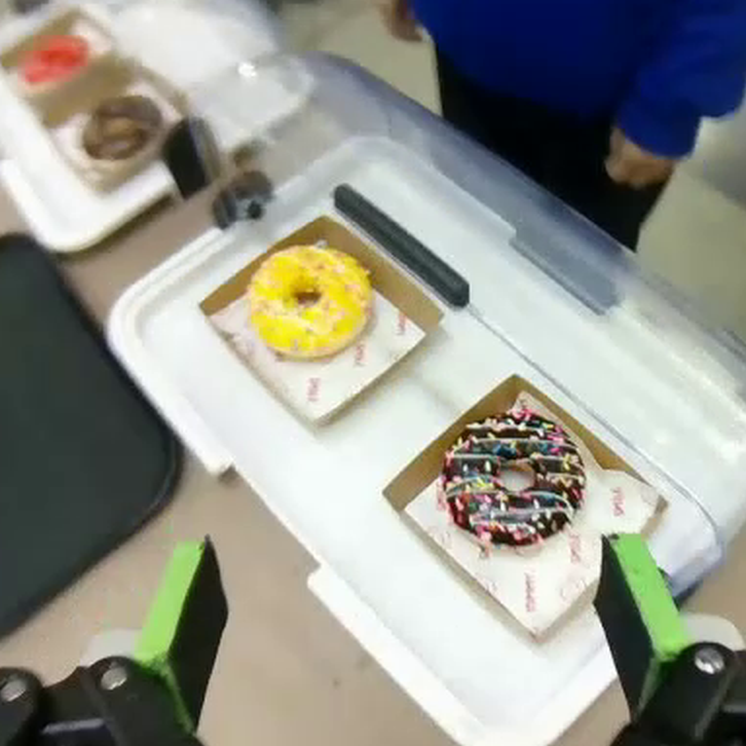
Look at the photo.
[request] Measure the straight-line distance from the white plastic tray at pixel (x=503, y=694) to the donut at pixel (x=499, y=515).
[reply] approximately 11.7cm
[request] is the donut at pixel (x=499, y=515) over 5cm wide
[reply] yes
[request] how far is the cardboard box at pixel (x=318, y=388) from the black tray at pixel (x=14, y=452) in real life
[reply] approximately 25.8cm
